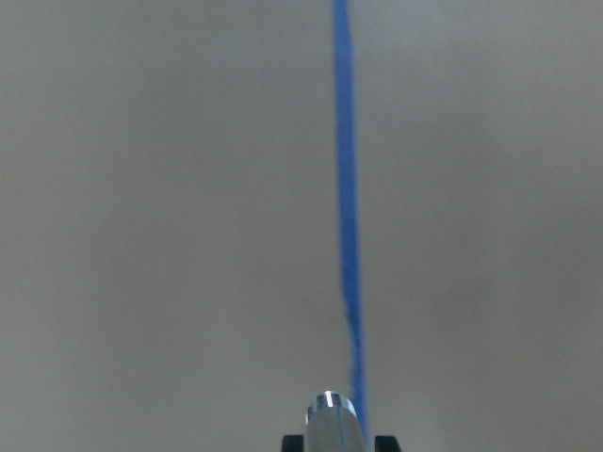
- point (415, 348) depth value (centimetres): 22.8
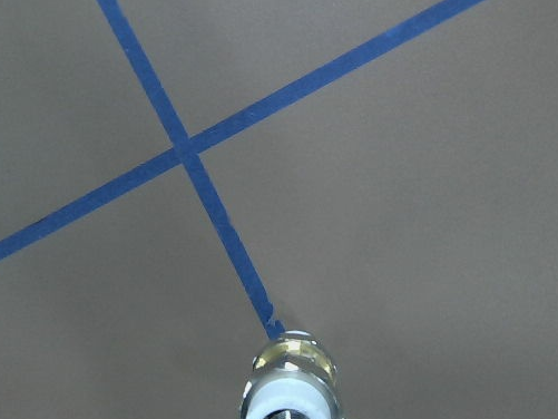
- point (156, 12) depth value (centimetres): 29.0
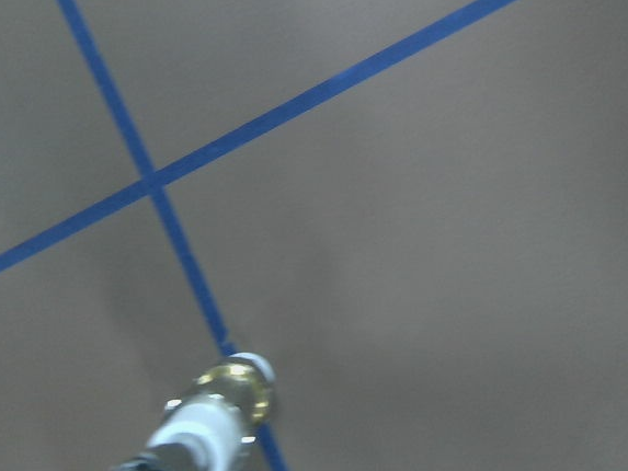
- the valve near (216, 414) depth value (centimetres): 22.5
